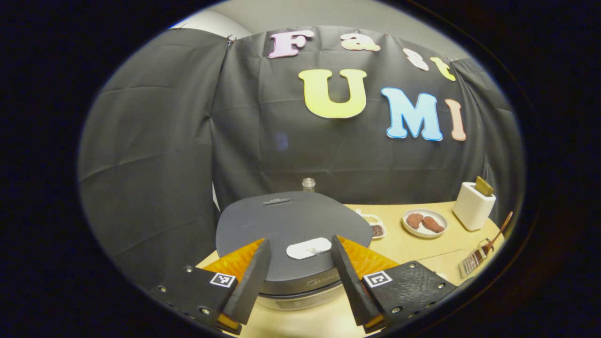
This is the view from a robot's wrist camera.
Where along the depth axis is the white lid button at (309, 248), counting from the camera? Measure in mm.

Approximately 157 millimeters

Where along the depth axis is the rice cooker at (281, 218), counting from the camera? Measure in mm.

Approximately 224 millimeters

Where along the depth axis is pixel (310, 137), counting from the camera? Measure in mm.

Approximately 705 millimeters

Where along the depth axis is pixel (305, 218), counting from the camera? Measure in mm.

Approximately 223 millimeters

